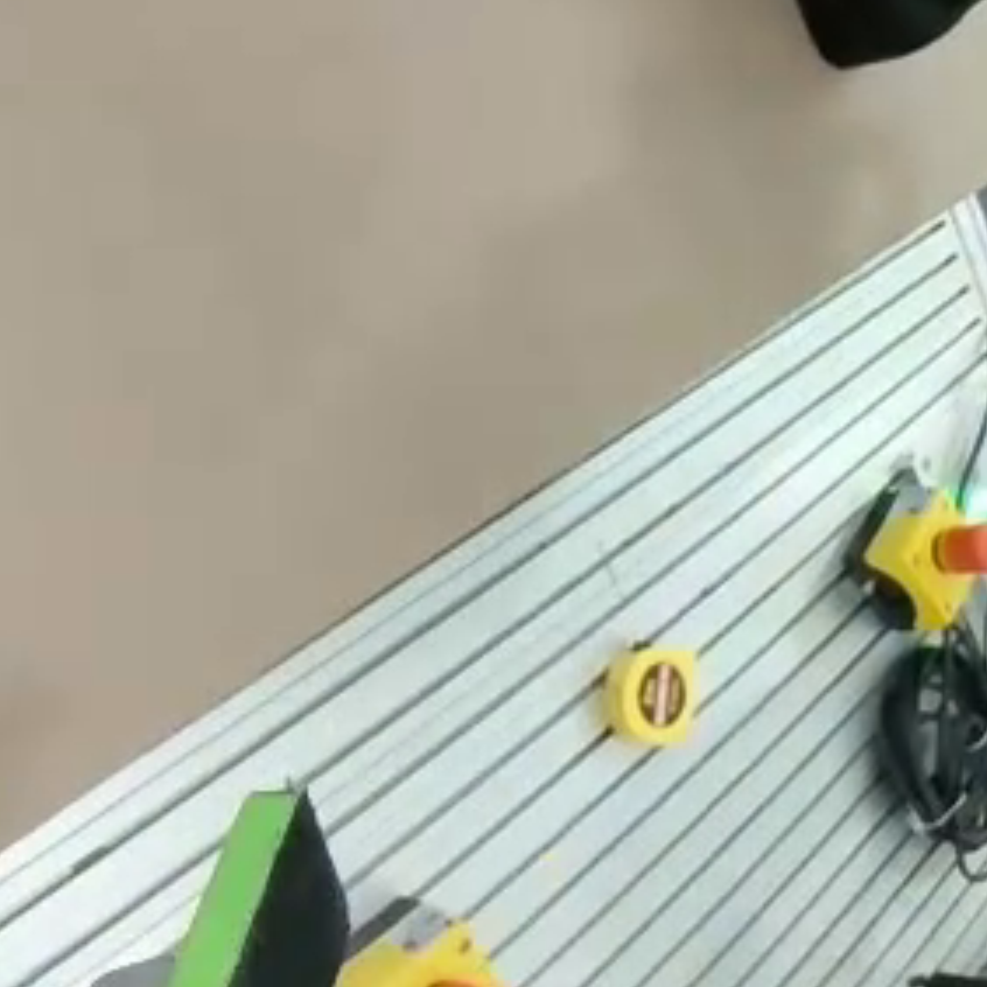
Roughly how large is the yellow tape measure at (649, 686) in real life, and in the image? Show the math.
Actual size ≈ 6.1 cm
Edge pixels: (649, 645), (649, 747)
Apparent size = 747 - 645 = 102 px
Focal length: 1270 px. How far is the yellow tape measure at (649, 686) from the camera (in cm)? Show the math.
Distance from the camera = focal length × actual size / apparent size = 1270 × 6.1 / 102 = 76.0 cm
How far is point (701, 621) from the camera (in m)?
0.812
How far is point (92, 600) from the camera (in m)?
0.416
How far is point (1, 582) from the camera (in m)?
0.394
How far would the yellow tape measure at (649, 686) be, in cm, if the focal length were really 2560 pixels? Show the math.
Distance from the camera = focal length × actual size / apparent size = 2560 × 6.1 / 102 = 153.1 cm
